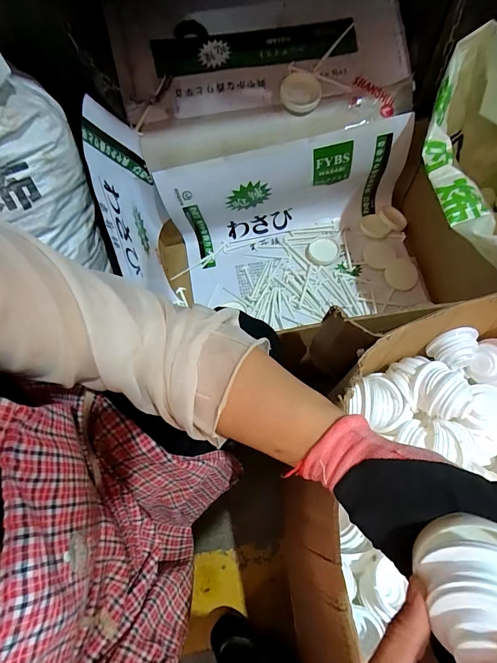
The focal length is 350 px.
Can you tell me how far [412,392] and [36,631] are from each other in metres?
0.469

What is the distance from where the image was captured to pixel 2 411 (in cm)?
21.5

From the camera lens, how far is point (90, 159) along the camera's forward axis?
23.77 inches

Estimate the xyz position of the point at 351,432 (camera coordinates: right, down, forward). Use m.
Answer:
(0.074, 0.073, 0.250)

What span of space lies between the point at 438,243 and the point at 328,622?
0.805 meters

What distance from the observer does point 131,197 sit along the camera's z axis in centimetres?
74.6

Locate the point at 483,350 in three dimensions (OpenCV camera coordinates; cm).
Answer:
(35.0, 2.9, 50.9)

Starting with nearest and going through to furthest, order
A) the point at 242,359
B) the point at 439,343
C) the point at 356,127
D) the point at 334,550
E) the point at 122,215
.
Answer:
the point at 242,359 < the point at 334,550 < the point at 439,343 < the point at 122,215 < the point at 356,127

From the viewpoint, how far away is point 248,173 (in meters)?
0.769

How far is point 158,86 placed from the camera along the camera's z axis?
716mm

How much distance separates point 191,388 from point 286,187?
68.4 cm

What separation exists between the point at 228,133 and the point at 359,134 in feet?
0.928

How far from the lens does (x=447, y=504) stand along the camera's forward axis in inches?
8.27

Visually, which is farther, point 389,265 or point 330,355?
point 389,265

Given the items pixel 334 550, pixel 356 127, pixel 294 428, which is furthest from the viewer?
pixel 356 127

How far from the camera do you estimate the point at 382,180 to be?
0.905 m

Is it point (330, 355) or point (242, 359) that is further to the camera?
point (330, 355)

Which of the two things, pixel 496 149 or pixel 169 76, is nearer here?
pixel 169 76

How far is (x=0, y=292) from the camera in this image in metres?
0.209

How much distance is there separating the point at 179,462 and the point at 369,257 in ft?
2.398

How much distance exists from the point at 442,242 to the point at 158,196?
674 millimetres

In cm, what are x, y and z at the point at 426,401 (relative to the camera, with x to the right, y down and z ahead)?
(24.8, 9.8, 47.8)

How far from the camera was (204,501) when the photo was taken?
53.7 cm
